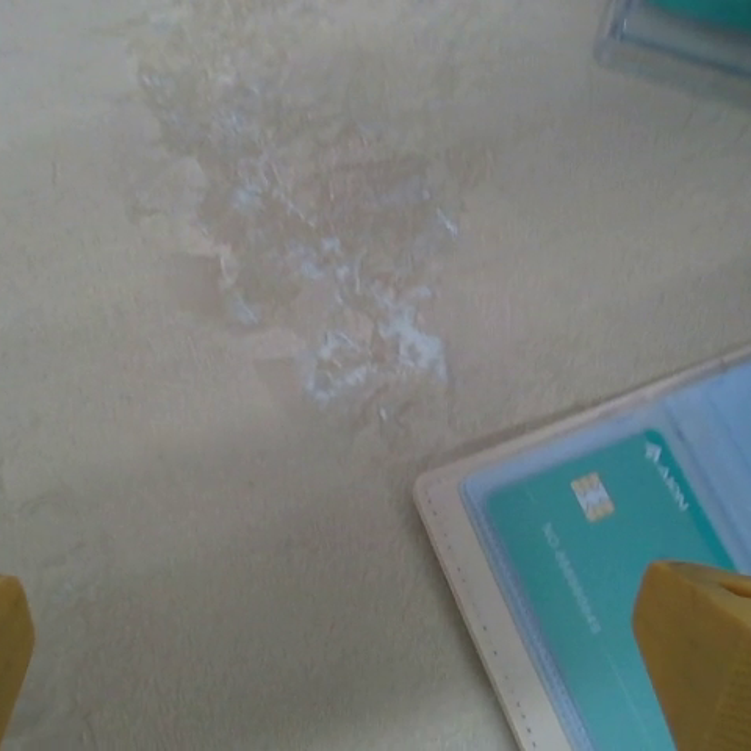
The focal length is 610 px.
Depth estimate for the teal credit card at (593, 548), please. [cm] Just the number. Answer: 15.3
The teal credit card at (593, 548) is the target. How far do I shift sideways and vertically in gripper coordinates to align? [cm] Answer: right 6.8 / down 3.5
